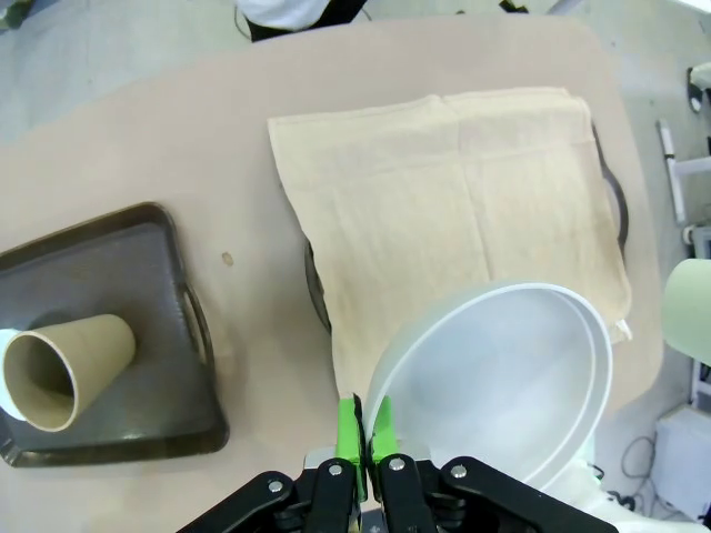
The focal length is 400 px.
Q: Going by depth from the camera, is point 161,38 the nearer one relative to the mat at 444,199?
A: nope
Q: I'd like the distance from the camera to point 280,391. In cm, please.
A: approx. 44.6 centimetres
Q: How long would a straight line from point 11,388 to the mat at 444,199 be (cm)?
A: approx. 48.2 centimetres
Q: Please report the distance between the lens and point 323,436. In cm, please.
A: approx. 46.1 centimetres
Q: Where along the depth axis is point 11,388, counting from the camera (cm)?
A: approx. 24.0 centimetres
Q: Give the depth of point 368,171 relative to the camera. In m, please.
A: approx. 0.438 metres
